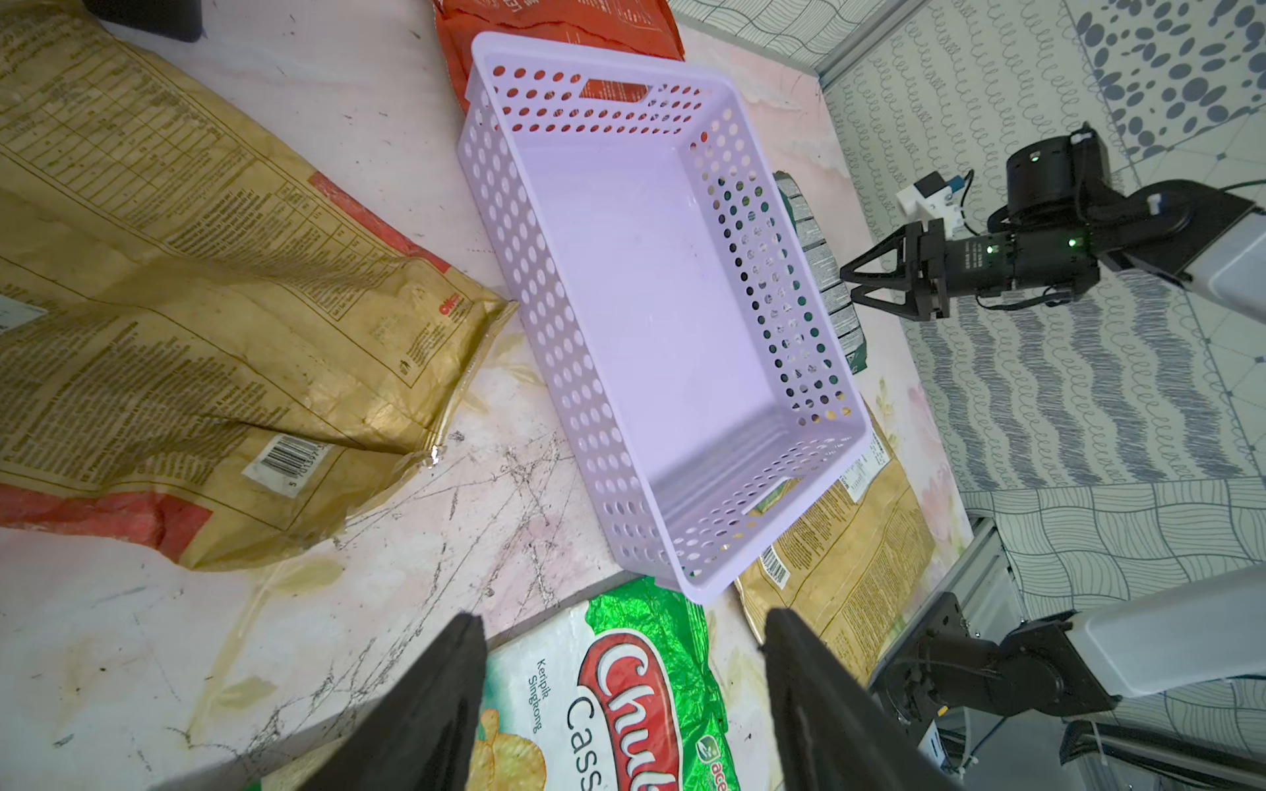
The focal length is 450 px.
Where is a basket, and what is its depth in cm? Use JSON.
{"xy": [639, 226], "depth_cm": 41.2}
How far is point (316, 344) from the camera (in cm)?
22.6
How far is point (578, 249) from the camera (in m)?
0.37
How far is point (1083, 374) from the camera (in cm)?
57.9
